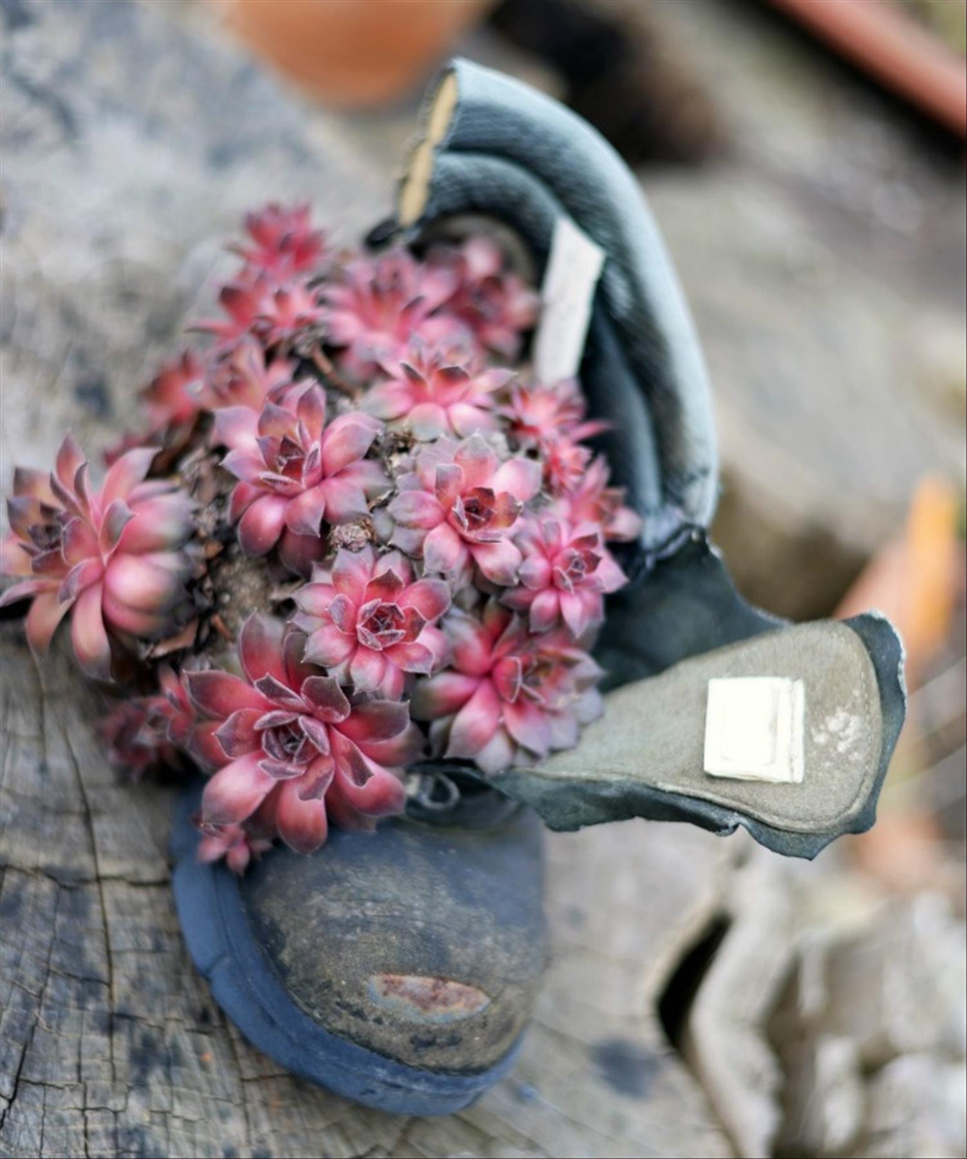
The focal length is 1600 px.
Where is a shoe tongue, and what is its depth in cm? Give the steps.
Location: (740, 741)
Edge pixels: (506, 793), (903, 699)
Apparent size = sqrt((903 - 506)^2 + (793 - 699)^2) = 408 px
Actual size: about 11.2 cm
Depth = focal length * actual size / apparent size = 1600 * 11.2 / 408 = 43.9 cm
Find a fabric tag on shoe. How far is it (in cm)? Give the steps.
Location: (566, 302)
Edge pixels: (552, 382), (577, 227)
Apparent size = sqrt((577 - 552)^2 + (382 - 227)^2) = 157 px
Actual size: about 5.2 cm
Depth = focal length * actual size / apparent size = 1600 * 5.2 / 157 = 53.0 cm
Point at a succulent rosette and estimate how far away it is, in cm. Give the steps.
Location: (299, 742)
Edge pixels: (211, 670), (385, 814)
Apparent size = sqrt((385 - 211)^2 + (814 - 670)^2) = 226 px
Actual size: about 6.0 cm
Depth = focal length * actual size / apparent size = 1600 * 6.0 / 226 = 42.5 cm
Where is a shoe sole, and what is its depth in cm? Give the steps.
Location: (275, 1005)
Edge pixels: (170, 848), (452, 1112)
Apparent size = sqrt((452 - 170)^2 + (1112 - 848)^2) = 386 px
Actual size: about 11.1 cm
Depth = focal length * actual size / apparent size = 1600 * 11.1 / 386 = 46.0 cm
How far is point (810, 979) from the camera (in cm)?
61.7
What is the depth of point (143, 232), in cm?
59.3
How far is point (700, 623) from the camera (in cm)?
49.1
